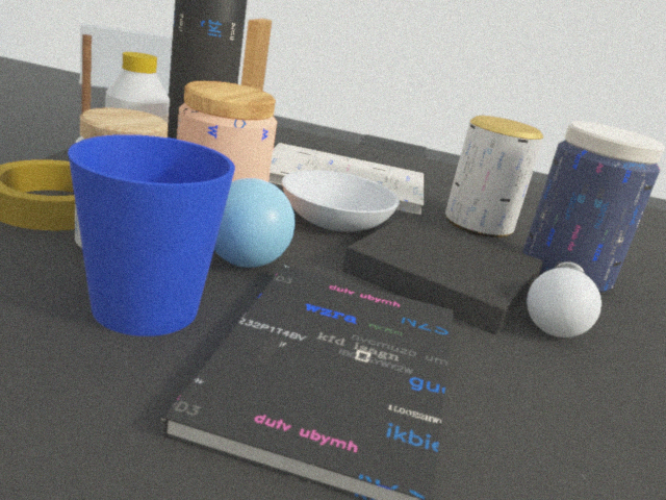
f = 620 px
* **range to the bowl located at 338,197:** 62.7 centimeters.
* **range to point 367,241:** 50.5 centimeters.
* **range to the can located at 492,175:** 60.2 centimeters.
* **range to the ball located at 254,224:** 43.3 centimeters.
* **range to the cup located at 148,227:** 32.7 centimeters.
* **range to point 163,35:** 202.0 centimeters.
